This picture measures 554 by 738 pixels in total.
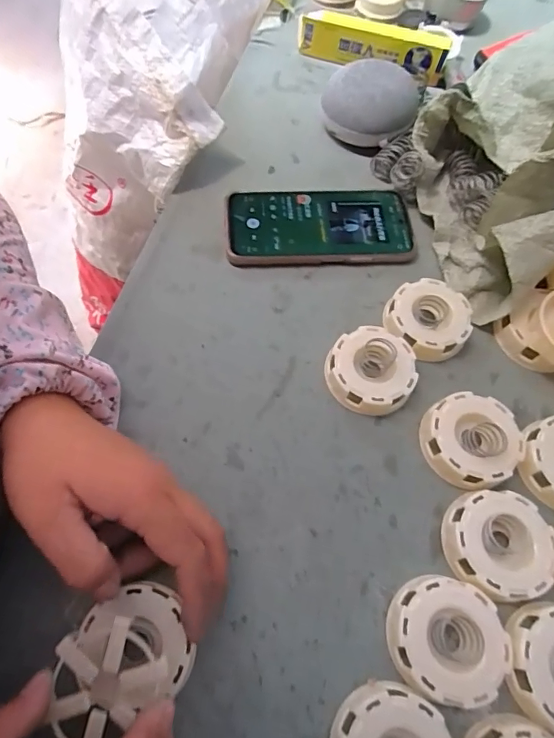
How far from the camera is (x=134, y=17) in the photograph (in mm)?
387

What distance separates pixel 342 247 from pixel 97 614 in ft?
1.08

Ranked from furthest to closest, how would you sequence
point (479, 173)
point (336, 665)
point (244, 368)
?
1. point (479, 173)
2. point (244, 368)
3. point (336, 665)

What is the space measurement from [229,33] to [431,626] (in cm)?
65.2

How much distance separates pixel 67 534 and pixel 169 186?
1.075ft

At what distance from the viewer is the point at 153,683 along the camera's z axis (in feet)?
0.76

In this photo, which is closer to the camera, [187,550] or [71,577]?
[71,577]

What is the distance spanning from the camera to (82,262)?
75.4 cm

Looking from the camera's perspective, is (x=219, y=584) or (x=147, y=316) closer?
(x=219, y=584)

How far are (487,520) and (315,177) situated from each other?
1.080 ft

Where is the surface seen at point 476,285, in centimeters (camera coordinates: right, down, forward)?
(16.4, -7.1, 40.1)

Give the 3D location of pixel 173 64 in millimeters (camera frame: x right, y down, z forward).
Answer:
(-91, -264, 390)

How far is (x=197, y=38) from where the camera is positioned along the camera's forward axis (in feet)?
1.72

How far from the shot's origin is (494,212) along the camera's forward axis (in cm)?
41.1

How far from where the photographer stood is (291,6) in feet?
1.86

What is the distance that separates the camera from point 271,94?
0.51 meters

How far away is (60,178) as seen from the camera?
133.3 cm

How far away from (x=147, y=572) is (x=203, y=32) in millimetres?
573

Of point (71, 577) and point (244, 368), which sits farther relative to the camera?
point (244, 368)

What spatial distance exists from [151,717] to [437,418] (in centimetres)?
24.6

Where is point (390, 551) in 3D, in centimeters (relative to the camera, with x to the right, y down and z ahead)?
(7.4, 12.0, 31.6)

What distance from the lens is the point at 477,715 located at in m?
0.28

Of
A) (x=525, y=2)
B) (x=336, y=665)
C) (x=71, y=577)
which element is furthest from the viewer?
(x=525, y=2)
